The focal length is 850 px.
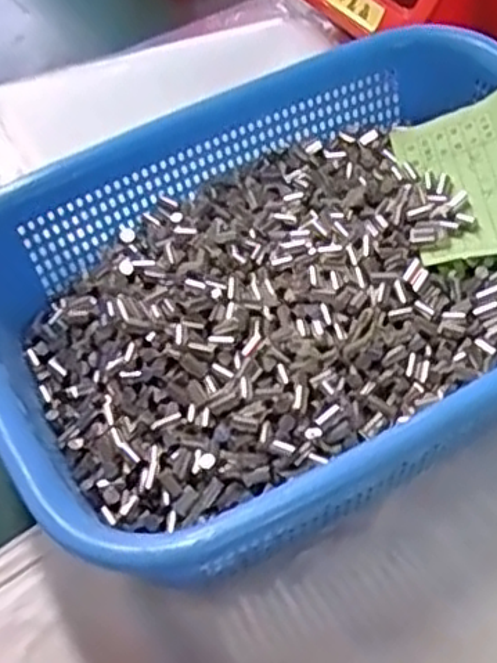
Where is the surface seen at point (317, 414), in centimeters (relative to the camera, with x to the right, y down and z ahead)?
(2.7, 3.2, 32.5)

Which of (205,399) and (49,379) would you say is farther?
(49,379)

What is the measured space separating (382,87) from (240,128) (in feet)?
0.265

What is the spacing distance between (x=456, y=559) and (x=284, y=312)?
119 millimetres

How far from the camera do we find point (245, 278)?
36.8 centimetres

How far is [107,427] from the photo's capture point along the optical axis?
1.130 ft

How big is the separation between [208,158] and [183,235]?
0.051 metres

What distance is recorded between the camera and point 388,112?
44.4cm

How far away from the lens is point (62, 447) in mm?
345

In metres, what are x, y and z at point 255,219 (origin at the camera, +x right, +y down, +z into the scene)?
(0.004, -0.053, 0.400)

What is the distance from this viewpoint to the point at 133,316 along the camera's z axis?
1.187ft

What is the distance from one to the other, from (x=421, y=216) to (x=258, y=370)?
10.9cm

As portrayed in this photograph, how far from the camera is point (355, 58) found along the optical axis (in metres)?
0.420

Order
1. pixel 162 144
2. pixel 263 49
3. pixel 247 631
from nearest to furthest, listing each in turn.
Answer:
pixel 247 631 → pixel 162 144 → pixel 263 49

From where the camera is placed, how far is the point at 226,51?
54.0cm

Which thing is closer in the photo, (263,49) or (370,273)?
(370,273)

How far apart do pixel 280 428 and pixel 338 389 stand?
0.030 metres

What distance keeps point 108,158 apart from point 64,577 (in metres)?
0.186

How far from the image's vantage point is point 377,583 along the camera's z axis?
0.322 meters

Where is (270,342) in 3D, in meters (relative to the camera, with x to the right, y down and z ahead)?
(0.009, 0.004, 0.347)

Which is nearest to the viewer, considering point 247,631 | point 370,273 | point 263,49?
point 247,631

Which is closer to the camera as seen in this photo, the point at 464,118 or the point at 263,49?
the point at 464,118

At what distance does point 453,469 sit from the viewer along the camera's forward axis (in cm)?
34.2
